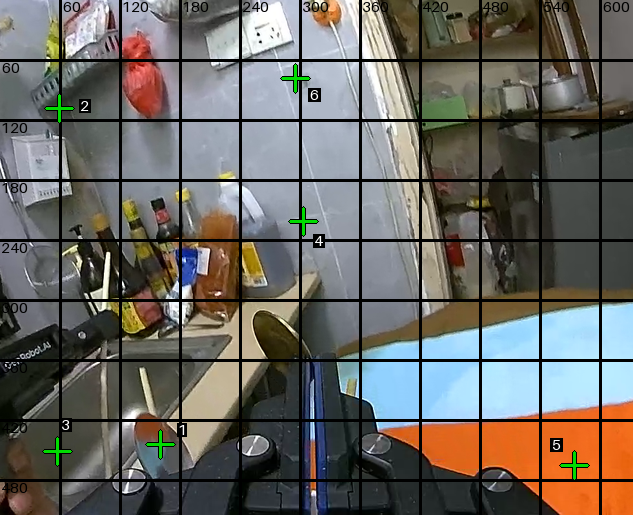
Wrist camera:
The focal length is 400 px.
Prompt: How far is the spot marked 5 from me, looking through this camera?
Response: 0.24 m

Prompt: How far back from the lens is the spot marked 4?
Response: 0.81 m

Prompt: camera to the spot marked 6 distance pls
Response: 0.70 m

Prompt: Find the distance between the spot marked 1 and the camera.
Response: 0.20 m

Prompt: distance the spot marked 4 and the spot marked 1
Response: 0.64 m

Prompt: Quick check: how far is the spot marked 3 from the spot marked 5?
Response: 0.78 m

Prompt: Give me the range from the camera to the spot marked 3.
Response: 0.55 m

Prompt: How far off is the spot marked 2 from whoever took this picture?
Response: 0.82 m

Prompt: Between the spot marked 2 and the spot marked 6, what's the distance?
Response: 0.64 m

